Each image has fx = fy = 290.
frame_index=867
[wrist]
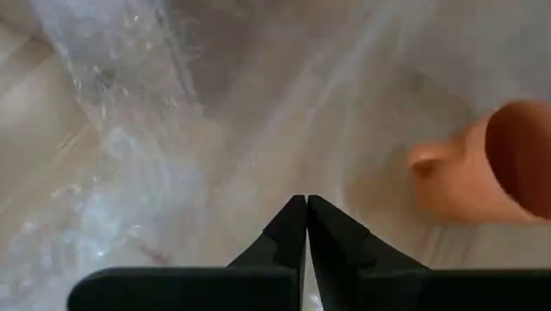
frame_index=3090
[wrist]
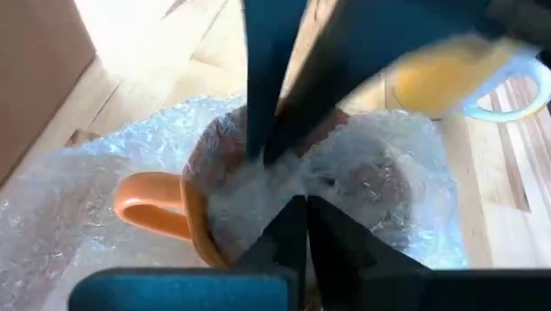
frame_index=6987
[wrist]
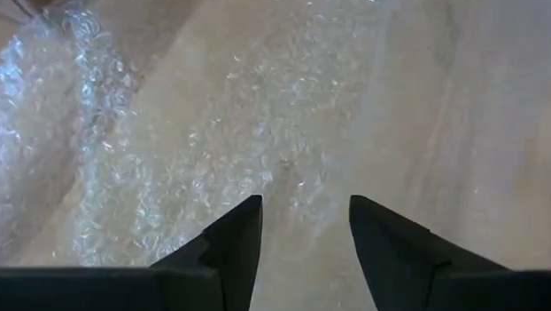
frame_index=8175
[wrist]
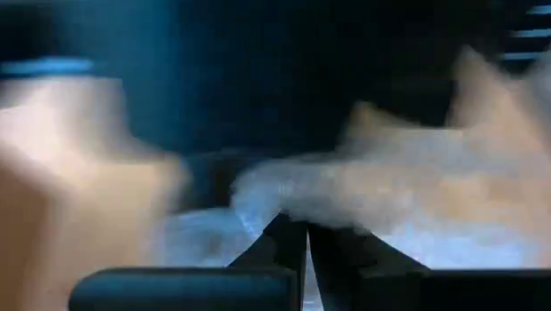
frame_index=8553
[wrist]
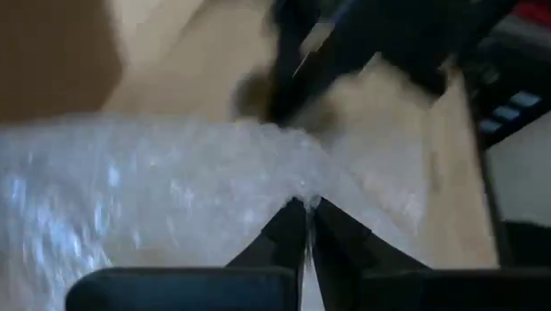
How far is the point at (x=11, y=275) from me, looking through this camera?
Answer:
From the lens, the point at (x=11, y=275) is about 0.208 m away.
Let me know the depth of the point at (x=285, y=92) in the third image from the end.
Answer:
The point at (x=285, y=92) in the third image from the end sits 0.199 m from the camera.
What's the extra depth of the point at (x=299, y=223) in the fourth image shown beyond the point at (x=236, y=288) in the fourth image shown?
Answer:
From the camera, the point at (x=299, y=223) in the fourth image shown is more distant than the point at (x=236, y=288) in the fourth image shown by 0.045 m.
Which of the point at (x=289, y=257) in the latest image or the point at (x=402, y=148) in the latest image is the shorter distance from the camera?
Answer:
For the point at (x=289, y=257) in the latest image versus the point at (x=402, y=148) in the latest image, closer to the camera is the point at (x=289, y=257) in the latest image.
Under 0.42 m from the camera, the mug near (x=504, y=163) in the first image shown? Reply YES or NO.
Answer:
YES
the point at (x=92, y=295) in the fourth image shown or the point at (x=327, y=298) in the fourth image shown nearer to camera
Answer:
Comparing the point at (x=92, y=295) in the fourth image shown and the point at (x=327, y=298) in the fourth image shown, the smaller distance from the camera belongs to the point at (x=92, y=295) in the fourth image shown.
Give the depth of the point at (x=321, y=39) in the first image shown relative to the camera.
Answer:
The picture puts the point at (x=321, y=39) in the first image shown at a depth of 0.323 m.
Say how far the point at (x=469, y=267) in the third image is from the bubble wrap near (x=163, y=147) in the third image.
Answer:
From the point at (x=469, y=267) in the third image to the bubble wrap near (x=163, y=147) in the third image it is 0.159 m.
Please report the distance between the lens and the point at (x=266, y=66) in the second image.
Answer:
The picture puts the point at (x=266, y=66) in the second image at a depth of 0.081 m.
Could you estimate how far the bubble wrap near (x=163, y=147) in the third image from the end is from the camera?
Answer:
Relative to the camera, the bubble wrap near (x=163, y=147) in the third image from the end sits at a depth of 0.172 m.
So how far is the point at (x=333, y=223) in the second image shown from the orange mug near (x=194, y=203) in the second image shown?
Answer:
A straight line from the point at (x=333, y=223) in the second image shown to the orange mug near (x=194, y=203) in the second image shown would be 0.052 m long.
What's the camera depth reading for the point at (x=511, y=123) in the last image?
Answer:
The distance from the camera to the point at (x=511, y=123) in the last image is 0.601 m.
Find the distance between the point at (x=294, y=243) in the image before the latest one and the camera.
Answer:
The depth of the point at (x=294, y=243) in the image before the latest one is 0.068 m.
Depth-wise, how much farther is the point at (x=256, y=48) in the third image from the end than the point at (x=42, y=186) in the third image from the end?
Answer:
How much farther the point at (x=256, y=48) in the third image from the end is than the point at (x=42, y=186) in the third image from the end from the camera: 0.048 m.
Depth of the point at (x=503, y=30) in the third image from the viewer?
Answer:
The camera depth at the point at (x=503, y=30) in the third image is 0.269 m.
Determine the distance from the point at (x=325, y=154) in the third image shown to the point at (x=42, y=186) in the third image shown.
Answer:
The real-world distance between the point at (x=325, y=154) in the third image shown and the point at (x=42, y=186) in the third image shown is approximately 0.164 m.
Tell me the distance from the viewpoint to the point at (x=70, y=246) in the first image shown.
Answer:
The camera's distance to the point at (x=70, y=246) in the first image shown comes out to 0.228 m.
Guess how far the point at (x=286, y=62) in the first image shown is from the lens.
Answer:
From the look of it, the point at (x=286, y=62) in the first image shown is 0.307 m from the camera.
